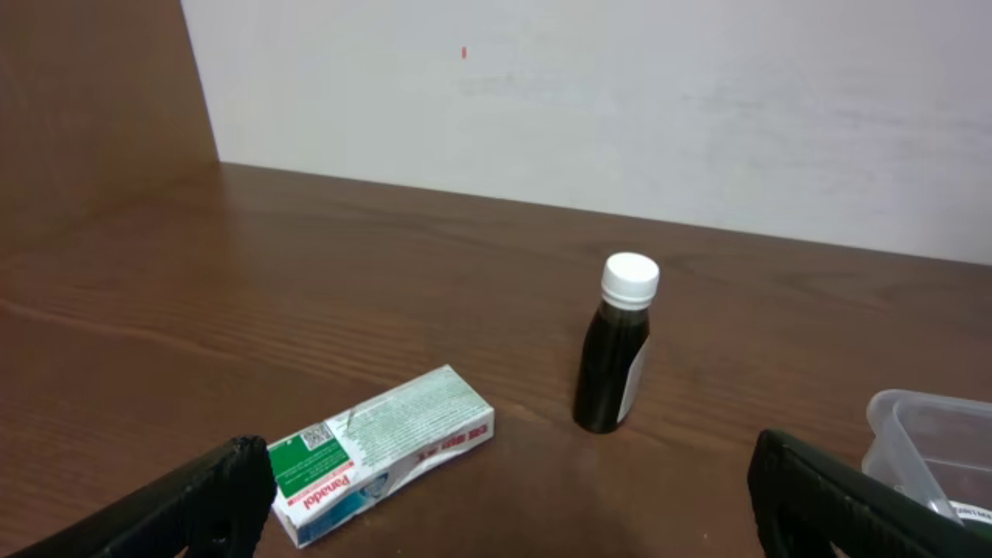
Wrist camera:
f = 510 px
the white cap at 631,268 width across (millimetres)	29
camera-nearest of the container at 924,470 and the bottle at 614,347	container
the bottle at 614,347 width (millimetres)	34
